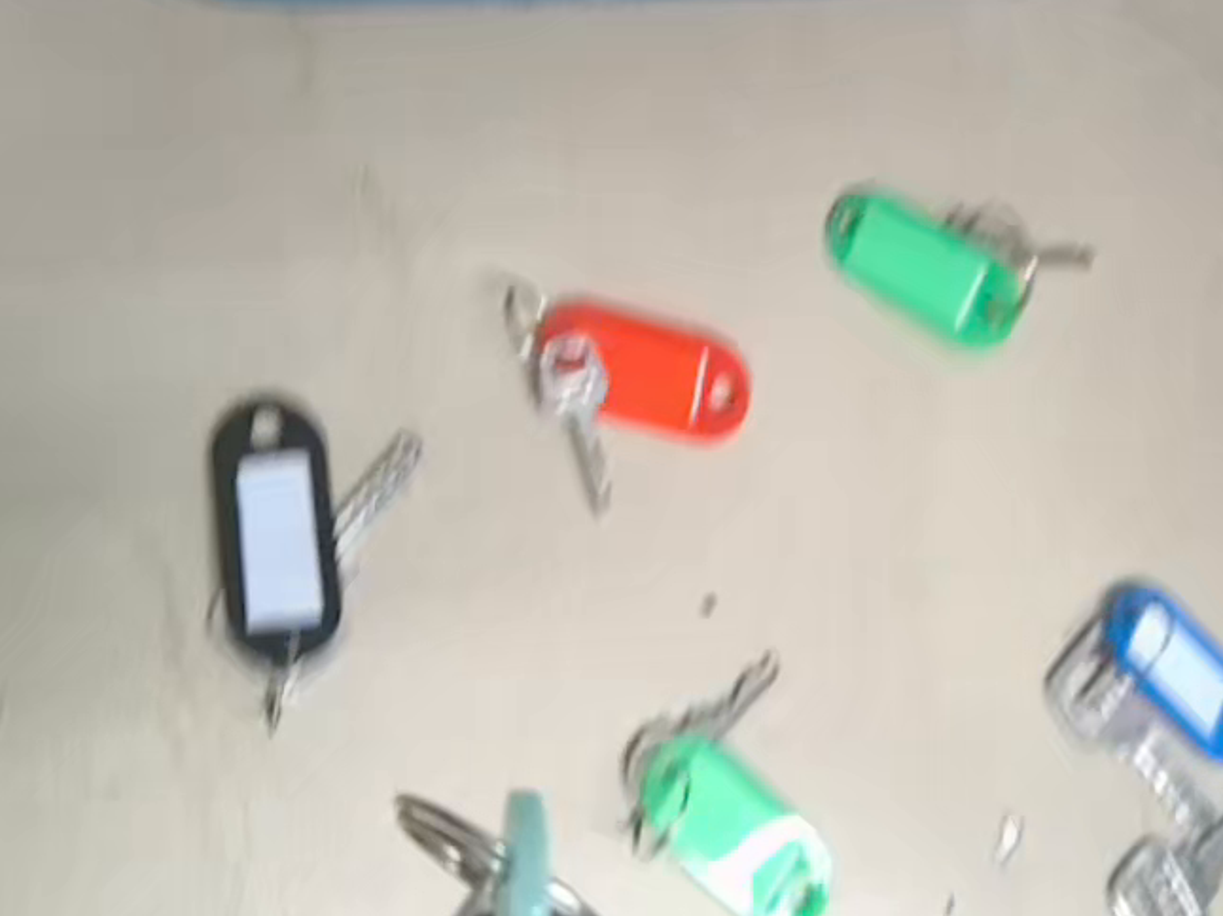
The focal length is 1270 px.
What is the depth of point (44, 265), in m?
0.242
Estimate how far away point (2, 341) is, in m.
0.238
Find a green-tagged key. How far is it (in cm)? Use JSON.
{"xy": [947, 265], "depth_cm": 29.2}
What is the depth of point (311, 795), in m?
0.243
